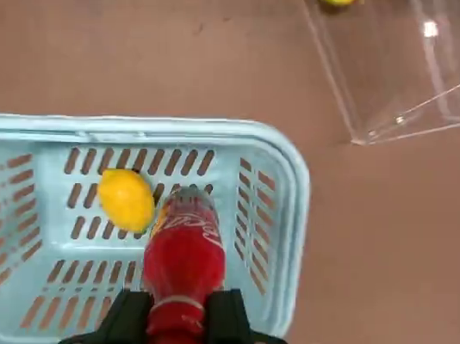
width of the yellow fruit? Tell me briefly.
The yellow fruit is roughly 6.5 centimetres across.

